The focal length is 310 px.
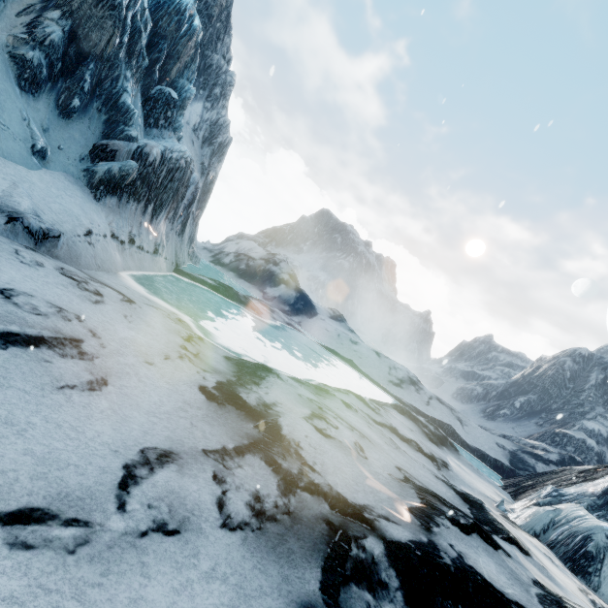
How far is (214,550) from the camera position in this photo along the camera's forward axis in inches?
120

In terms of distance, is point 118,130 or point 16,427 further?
point 118,130

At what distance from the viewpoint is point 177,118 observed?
16.6 metres

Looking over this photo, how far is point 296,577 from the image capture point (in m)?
3.19

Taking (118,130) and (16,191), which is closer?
(16,191)

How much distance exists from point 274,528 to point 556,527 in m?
12.6

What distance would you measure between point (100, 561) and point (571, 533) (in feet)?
46.6

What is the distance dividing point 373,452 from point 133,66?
16.7 m

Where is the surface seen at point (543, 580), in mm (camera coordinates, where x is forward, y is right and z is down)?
(5782, 4416, 5099)

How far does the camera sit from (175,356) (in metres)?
6.72

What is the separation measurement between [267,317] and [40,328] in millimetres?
20784

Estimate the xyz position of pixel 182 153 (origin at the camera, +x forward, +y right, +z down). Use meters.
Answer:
(15.63, -6.14, -7.61)

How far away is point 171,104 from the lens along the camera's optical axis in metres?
15.8

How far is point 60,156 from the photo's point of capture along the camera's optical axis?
10.7m

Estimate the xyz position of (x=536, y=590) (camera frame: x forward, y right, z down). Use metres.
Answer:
(4.76, 3.53, 4.34)

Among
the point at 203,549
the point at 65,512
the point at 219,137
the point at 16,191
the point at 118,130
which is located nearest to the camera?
the point at 65,512

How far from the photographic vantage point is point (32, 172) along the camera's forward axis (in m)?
9.40

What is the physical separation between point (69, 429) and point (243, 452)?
226 centimetres

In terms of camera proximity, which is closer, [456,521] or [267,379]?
[456,521]

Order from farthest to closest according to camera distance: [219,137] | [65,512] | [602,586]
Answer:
[219,137] > [602,586] > [65,512]

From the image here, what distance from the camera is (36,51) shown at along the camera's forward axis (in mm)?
9697

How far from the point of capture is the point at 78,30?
409 inches

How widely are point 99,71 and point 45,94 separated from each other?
7.43ft
